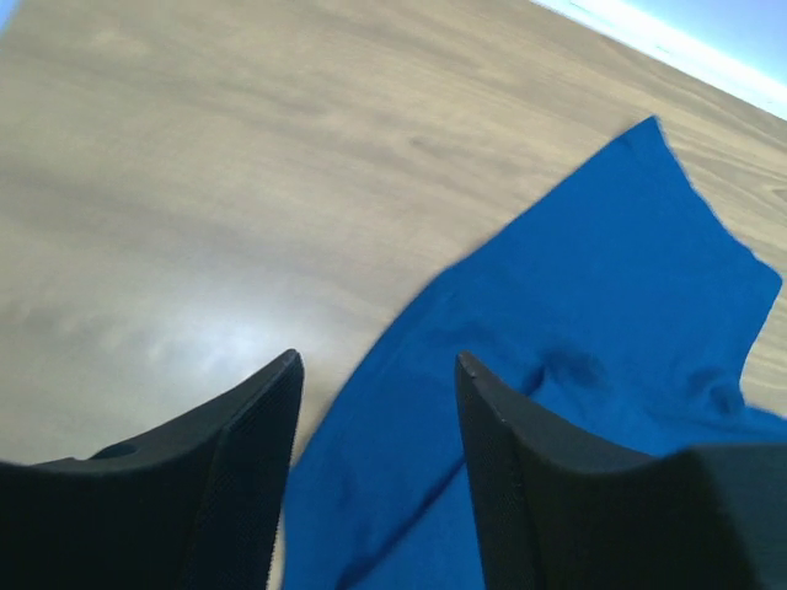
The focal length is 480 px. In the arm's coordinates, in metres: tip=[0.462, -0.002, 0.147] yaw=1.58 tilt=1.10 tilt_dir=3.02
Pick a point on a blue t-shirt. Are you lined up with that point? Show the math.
Blue t-shirt: pixel (616, 306)
Where the gripper would land if lowered vertically: (333, 381)
Error right in the picture ≈ 0.183 m
Error up in the picture ≈ 0.047 m
Picture right, in the arm's axes = (cos(yaw), sin(yaw)) = (cos(1.58), sin(1.58)) = (-0.009, 1.000)
Picture up, in the arm's axes = (-sin(yaw), cos(yaw)) = (-1.000, -0.009)
Move = error right × picture right + error up × picture up = 0.183 × (-0.009, 1.000) + 0.047 × (-1.000, -0.009) = (-0.049, 0.183) m
Target = tip + move = (0.462, -0.002) + (-0.049, 0.183) = (0.413, 0.181) m
Length of the move = √((-0.049)² + 0.183²) = 0.189 m
Lined up (within 0.02 m)? 0.189 ≥ 0.02, so no
